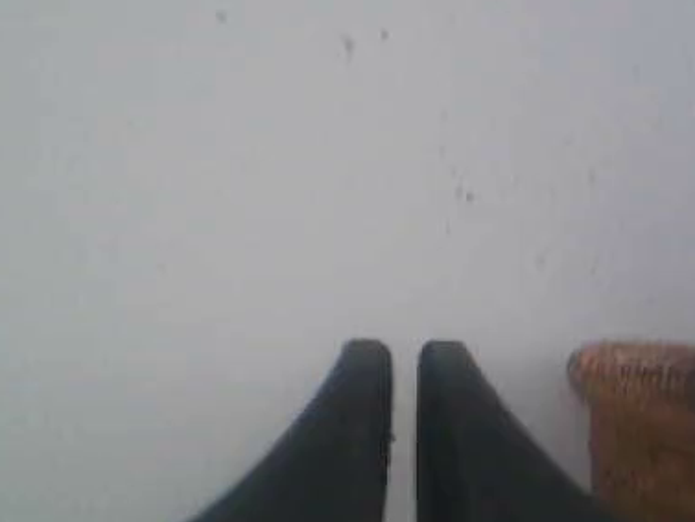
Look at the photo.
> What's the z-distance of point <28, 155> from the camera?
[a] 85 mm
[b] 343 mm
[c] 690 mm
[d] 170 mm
c
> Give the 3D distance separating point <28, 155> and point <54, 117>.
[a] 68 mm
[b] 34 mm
b
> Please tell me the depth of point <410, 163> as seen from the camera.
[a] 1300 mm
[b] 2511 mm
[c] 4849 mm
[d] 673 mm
d
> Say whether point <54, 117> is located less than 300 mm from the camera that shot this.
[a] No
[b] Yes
a
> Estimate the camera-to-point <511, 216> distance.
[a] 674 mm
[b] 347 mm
a
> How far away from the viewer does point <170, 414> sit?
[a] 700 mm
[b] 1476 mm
a
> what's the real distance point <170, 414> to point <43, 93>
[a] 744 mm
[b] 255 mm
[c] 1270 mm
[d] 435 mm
b
